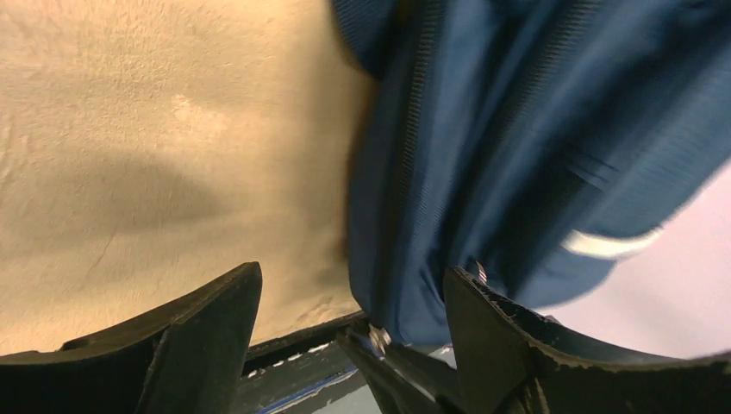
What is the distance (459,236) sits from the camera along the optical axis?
0.166 m

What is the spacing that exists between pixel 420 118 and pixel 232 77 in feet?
0.226

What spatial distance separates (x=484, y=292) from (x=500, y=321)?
20mm

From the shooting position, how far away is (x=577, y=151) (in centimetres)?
14.2

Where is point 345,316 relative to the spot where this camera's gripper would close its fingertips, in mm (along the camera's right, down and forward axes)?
(-13, 62, 152)

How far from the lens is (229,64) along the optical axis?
5.00 inches

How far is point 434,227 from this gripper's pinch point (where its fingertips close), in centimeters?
4.1

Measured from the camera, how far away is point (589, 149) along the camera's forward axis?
0.139m

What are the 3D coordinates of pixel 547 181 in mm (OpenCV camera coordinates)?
(73, -11, 151)

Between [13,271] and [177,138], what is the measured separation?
6.9cm

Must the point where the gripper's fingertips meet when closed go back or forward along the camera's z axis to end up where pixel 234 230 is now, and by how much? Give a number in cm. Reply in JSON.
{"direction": "forward", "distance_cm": 2.5}

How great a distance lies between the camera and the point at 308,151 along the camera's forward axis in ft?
0.566

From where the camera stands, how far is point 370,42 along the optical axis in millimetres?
148

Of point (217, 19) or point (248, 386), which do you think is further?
point (248, 386)

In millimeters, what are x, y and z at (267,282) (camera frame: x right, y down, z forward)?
(-59, 42, 212)

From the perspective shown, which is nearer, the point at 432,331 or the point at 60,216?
the point at 60,216

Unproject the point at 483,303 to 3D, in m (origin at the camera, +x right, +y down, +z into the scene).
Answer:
(0.030, 0.025, 0.099)

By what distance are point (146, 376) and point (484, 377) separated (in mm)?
77

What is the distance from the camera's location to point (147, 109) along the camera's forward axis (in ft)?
0.393

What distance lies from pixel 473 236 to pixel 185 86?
128 mm

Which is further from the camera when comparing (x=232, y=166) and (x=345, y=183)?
(x=345, y=183)

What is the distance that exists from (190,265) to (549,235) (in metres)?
0.158

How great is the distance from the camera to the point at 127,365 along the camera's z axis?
65 millimetres

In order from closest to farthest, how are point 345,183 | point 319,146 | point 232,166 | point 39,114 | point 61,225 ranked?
1. point 39,114
2. point 61,225
3. point 232,166
4. point 319,146
5. point 345,183

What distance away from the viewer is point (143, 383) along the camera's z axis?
0.229 feet

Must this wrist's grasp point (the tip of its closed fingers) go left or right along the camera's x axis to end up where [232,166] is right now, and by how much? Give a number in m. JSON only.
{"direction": "left", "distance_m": 0.049}

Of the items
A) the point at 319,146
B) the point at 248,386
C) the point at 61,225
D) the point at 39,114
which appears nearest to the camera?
the point at 39,114
